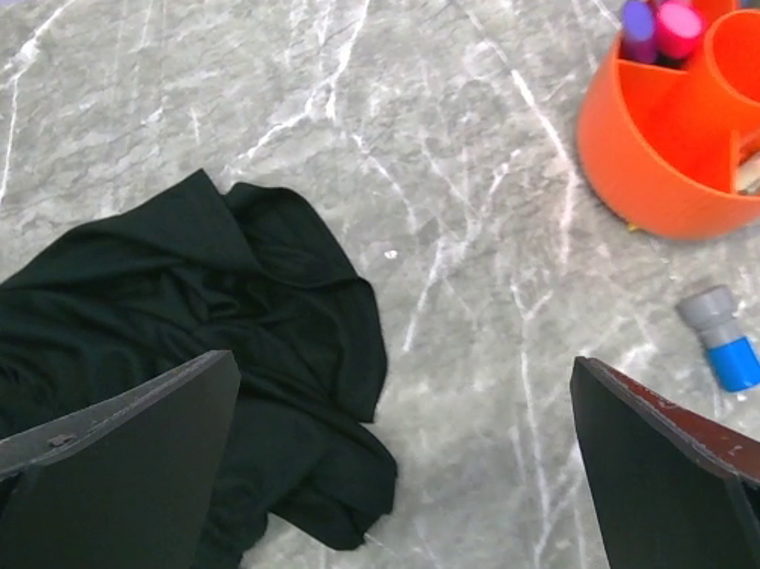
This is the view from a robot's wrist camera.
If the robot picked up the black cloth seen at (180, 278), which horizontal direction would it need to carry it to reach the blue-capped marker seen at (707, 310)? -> right
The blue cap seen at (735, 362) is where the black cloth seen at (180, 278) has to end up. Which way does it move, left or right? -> right
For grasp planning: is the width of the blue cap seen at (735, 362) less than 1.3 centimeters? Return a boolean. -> False
